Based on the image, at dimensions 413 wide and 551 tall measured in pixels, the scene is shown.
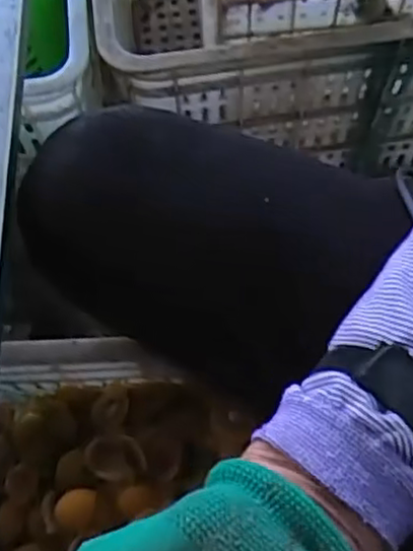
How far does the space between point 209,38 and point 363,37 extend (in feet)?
0.498

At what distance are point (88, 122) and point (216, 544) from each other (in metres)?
0.227

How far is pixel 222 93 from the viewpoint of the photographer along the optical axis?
63.7 cm

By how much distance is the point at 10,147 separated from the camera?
0.368 m

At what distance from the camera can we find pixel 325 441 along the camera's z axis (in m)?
0.253

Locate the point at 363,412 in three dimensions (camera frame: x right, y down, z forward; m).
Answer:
(0.056, 0.049, 0.253)

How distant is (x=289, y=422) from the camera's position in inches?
10.41

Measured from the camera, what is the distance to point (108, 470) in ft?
1.611

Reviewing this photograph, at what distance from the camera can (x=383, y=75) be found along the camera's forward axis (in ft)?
2.137

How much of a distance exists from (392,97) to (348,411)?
50.1 cm

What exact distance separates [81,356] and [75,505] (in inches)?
4.04

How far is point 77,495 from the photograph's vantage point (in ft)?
1.616

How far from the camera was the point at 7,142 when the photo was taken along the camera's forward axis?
36.9 centimetres

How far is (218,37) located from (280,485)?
496 millimetres

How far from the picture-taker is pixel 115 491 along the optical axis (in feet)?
1.590

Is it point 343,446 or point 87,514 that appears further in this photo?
point 87,514

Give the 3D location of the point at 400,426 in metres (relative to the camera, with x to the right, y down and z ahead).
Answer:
(0.069, 0.054, 0.252)

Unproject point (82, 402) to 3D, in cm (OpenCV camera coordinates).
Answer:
(-9.4, 9.6, 53.3)

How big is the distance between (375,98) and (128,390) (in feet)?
1.226
